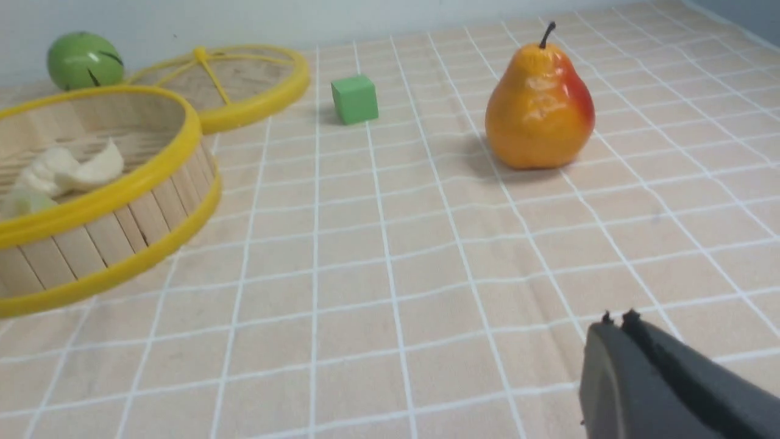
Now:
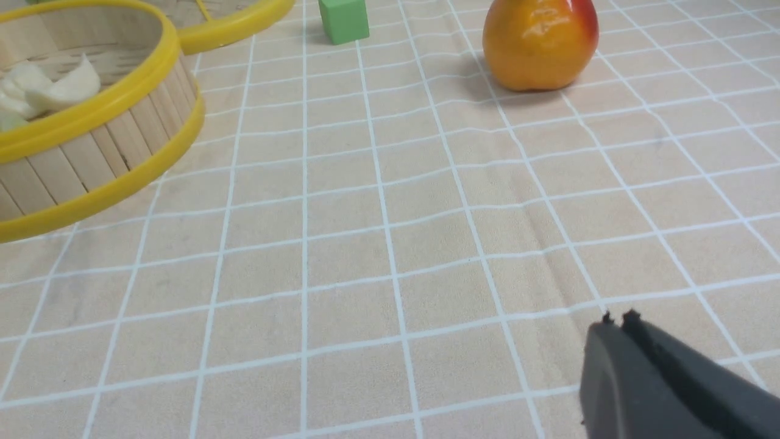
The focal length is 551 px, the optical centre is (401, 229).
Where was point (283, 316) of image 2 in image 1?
[292, 390]
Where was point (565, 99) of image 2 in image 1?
[565, 176]
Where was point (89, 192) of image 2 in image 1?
[108, 268]
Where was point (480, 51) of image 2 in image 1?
[483, 131]
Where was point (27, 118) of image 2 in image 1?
[53, 197]
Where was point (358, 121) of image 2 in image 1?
[367, 197]
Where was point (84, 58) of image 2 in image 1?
[110, 141]
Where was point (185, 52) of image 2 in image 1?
[204, 133]
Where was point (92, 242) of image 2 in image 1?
[109, 315]
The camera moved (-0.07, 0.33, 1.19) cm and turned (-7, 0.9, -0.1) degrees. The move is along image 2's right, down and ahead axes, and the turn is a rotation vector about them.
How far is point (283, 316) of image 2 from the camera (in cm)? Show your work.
Same point in image 1: (292, 390)
Lens distortion: small
Without the rotation = (292, 390) rotated by (7, -0.9, 0.1) degrees = (286, 319)
Shift in x = 286 - 283 = 3 px, too small to triangulate
Depth by eye ≈ 28.1 cm
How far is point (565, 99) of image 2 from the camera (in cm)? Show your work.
Same point in image 1: (565, 176)
Lens distortion: small
Without the rotation = (565, 176) rotated by (7, -0.9, 0.1) degrees = (559, 108)
Shift in y = 108 - 99 = 9 px, too small to triangulate
Depth by eye ≈ 40.0 cm
